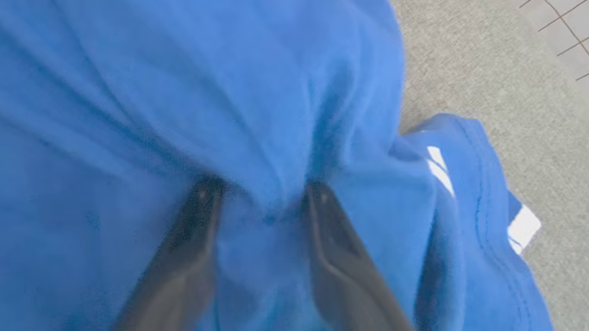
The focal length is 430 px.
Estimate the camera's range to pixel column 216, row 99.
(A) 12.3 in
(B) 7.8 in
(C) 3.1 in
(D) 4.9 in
C
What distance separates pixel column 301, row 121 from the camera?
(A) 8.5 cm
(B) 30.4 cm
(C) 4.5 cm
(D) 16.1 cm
A
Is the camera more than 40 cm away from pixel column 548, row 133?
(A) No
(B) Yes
A
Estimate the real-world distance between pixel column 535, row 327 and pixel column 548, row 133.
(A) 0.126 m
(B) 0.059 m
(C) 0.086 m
A
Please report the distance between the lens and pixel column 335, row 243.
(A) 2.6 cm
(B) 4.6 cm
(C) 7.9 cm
C
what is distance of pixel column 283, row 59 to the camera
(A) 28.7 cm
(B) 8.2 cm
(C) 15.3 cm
B
